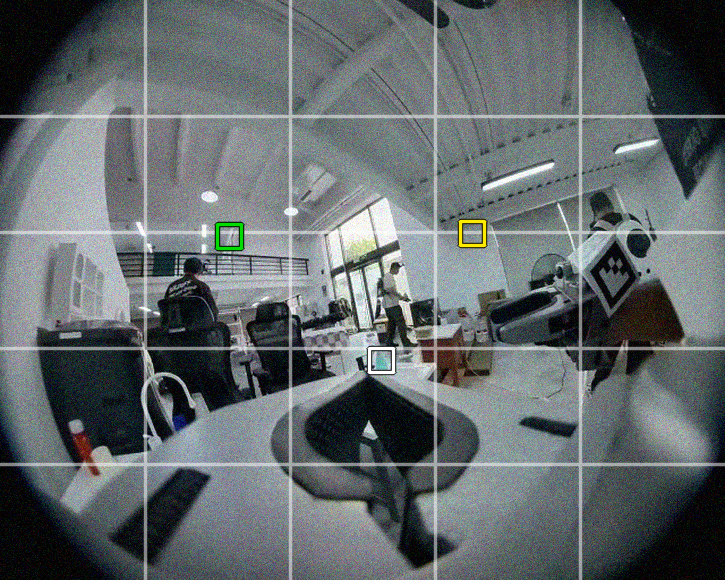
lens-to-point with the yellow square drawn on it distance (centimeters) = 364
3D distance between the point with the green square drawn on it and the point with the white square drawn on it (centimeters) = 730
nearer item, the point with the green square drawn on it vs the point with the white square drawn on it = point with the white square drawn on it
